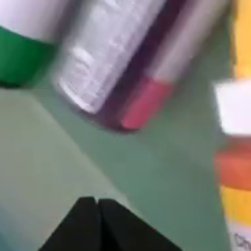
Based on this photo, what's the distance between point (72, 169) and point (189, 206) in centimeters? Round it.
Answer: 5
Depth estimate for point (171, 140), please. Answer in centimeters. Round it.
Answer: 16
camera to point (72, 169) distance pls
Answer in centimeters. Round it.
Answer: 18
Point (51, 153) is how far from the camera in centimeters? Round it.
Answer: 18
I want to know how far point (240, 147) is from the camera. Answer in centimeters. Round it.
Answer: 12
